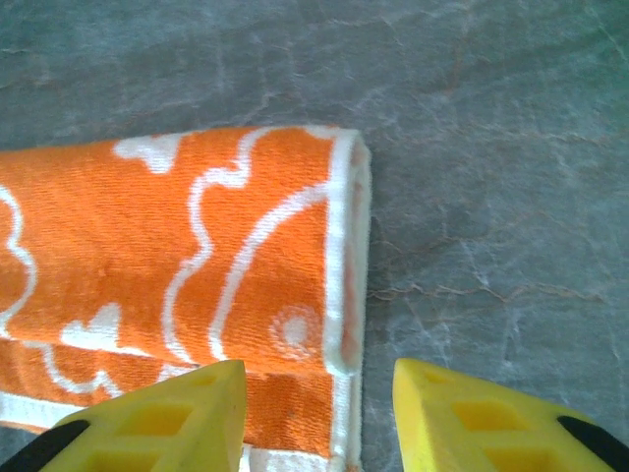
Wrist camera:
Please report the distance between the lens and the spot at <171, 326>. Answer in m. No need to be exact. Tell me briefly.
Measured from the camera, the spot at <171, 326> is 0.15 m away.
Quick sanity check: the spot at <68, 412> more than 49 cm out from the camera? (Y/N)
N
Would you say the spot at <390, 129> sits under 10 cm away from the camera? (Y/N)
N
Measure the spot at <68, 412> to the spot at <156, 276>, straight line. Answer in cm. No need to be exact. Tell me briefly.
The Euclidean distance from the spot at <68, 412> to the spot at <156, 276> measures 10 cm.
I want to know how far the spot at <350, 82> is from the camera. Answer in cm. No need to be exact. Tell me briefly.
The depth of the spot at <350, 82> is 16 cm.
